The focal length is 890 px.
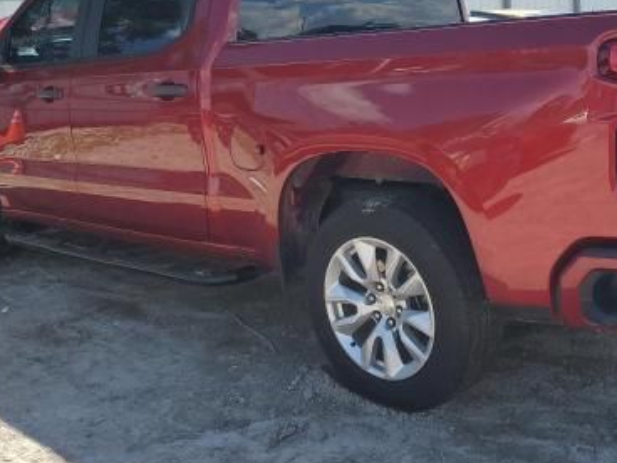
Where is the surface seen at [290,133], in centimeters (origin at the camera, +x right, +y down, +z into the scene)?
(-7, -41, 375)

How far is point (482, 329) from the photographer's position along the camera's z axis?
3.39 meters

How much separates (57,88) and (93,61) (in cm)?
35

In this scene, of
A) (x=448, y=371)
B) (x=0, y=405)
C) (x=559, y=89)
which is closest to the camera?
(x=559, y=89)

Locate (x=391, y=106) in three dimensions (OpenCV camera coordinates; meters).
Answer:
(0.31, -0.47, 3.33)

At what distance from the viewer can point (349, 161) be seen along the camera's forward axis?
374cm

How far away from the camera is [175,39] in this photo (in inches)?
170

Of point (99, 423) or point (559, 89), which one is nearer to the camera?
point (559, 89)

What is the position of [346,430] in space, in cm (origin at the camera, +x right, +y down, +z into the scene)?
(15, 79, 361)

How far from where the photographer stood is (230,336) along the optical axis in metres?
4.73

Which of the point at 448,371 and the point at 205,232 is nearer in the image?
the point at 448,371

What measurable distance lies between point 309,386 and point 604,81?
1950 mm

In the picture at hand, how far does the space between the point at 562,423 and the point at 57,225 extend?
131 inches

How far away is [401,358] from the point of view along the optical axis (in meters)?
3.63

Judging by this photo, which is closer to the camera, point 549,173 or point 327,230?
point 549,173

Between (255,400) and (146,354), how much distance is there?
853 mm

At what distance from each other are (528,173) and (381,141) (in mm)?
628

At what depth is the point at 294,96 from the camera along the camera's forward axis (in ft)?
12.2

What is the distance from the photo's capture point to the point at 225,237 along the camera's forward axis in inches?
171

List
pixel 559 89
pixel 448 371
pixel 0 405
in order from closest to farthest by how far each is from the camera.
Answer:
pixel 559 89, pixel 448 371, pixel 0 405

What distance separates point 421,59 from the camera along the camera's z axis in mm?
3215

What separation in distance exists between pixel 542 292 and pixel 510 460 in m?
0.66

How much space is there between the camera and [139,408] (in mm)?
3977
